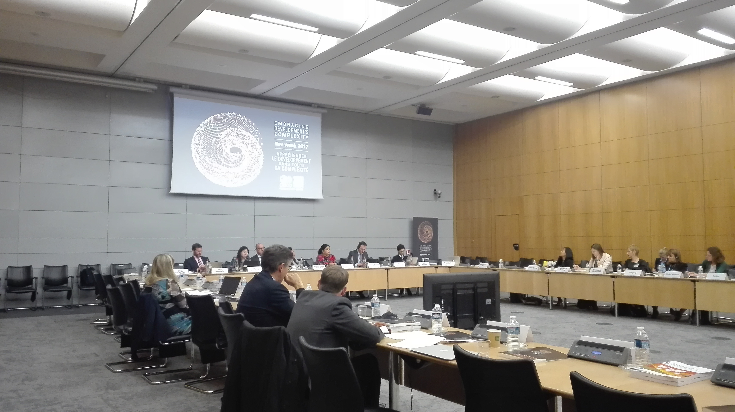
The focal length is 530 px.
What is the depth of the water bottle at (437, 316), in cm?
346.7
